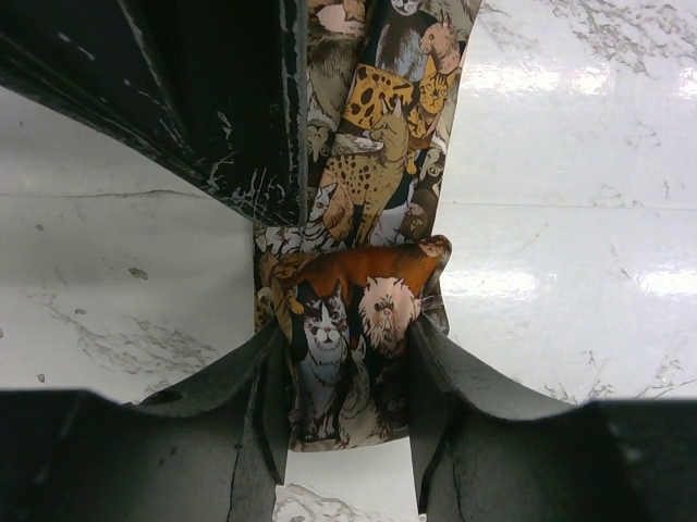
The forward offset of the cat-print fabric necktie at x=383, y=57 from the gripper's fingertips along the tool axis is 5.4 centimetres.
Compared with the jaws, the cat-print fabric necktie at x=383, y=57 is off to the right.
